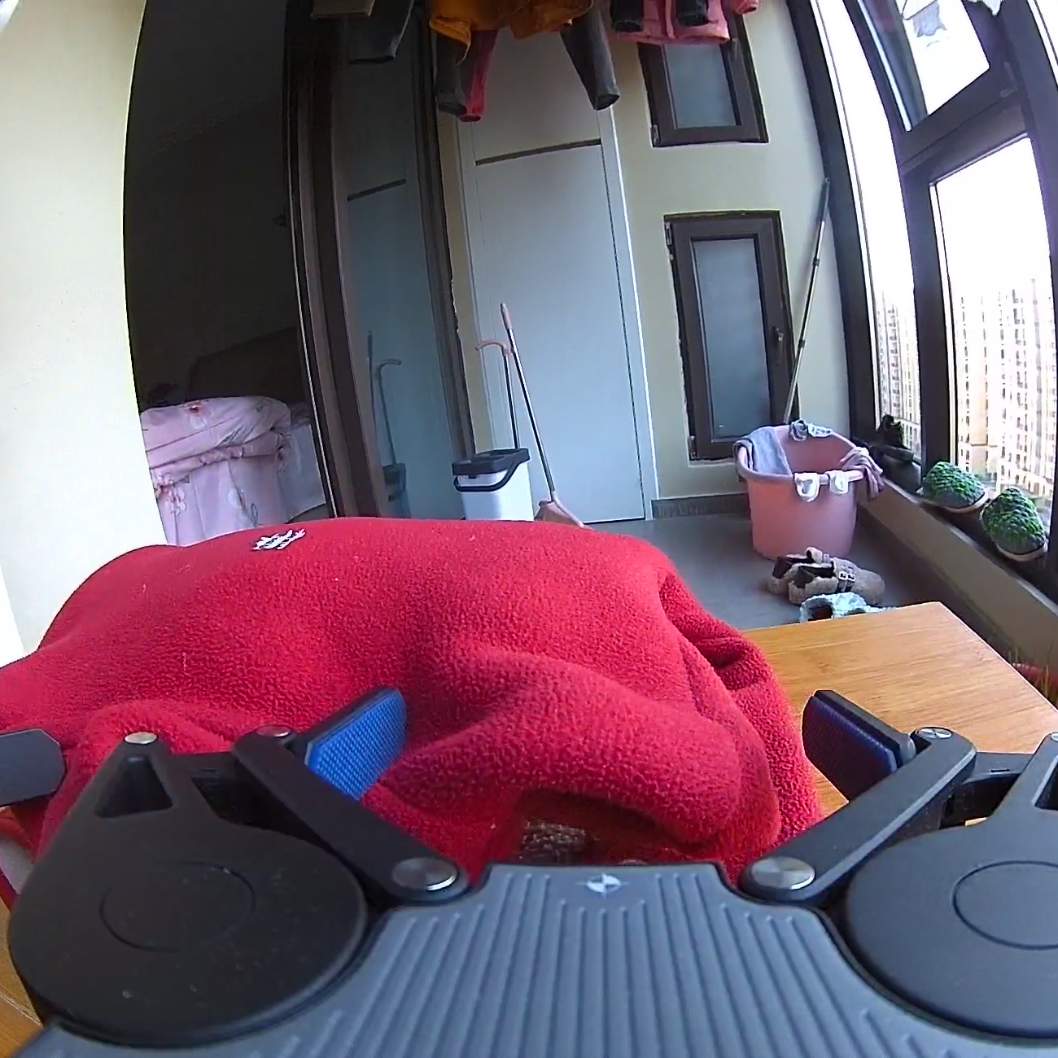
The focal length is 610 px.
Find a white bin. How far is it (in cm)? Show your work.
Pixel: (495, 490)
Opposite edges: (456, 490), (529, 483)
Size in the image = sqrt((529 - 456)^2 + (490 - 483)^2) = 73 px
Physical size ≈ 24.4 cm
Distance from the camera = focal length * physical size / size in the image = 610 * 24.4 / 73 = 203.9 cm
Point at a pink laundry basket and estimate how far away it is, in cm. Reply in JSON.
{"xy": [789, 523], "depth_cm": 176.5}
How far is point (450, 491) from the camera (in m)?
2.431
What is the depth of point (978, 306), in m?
1.250
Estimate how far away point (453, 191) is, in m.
2.091
